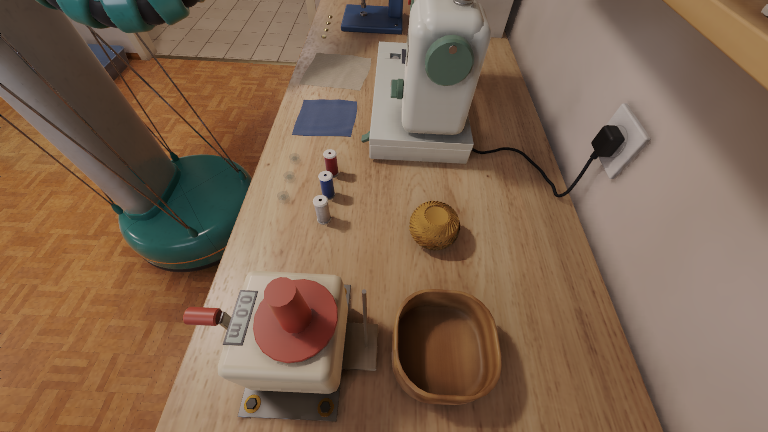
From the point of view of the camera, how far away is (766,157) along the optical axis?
30.1 centimetres

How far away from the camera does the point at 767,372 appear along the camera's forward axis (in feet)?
0.96

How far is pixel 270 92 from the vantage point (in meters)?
2.07

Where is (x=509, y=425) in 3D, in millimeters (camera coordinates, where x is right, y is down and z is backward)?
(155, 258, -385)

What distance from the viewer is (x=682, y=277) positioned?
0.38 meters

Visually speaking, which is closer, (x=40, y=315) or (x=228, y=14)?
(x=40, y=315)

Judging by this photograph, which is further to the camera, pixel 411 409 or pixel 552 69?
pixel 552 69

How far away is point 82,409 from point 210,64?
83.86 inches

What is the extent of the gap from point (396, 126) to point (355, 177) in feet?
0.42

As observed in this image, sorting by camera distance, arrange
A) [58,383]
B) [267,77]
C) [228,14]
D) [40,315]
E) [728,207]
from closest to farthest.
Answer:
[728,207] → [58,383] → [40,315] → [267,77] → [228,14]

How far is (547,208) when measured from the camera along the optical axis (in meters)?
0.59

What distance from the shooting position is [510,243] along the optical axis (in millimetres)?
538

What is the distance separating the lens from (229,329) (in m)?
0.33

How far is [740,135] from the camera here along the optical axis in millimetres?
324

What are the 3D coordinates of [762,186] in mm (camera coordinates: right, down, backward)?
(368, -29, -303)

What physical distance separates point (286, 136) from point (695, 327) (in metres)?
0.72

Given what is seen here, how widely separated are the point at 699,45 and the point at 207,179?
1.51 m

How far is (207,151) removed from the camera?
173.4 cm

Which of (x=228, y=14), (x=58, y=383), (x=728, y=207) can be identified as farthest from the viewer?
(x=228, y=14)

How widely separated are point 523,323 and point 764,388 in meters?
0.23

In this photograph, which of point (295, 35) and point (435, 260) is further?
point (295, 35)

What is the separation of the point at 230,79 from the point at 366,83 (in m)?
1.78

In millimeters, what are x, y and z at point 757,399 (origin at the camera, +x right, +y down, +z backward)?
(357, 176, -298)
